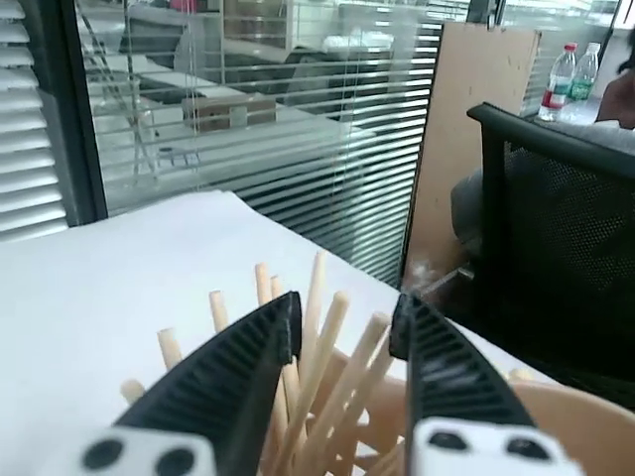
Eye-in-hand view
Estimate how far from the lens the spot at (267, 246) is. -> It's about 0.532 m away.
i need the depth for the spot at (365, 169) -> Around 0.911 m.
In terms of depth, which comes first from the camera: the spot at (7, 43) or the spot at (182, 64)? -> The nearer one is the spot at (7, 43).
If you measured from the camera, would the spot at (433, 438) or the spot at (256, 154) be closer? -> The spot at (433, 438) sits closer.
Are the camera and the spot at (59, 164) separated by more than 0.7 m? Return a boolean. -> false
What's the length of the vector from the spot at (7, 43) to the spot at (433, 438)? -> About 0.556 m apart.
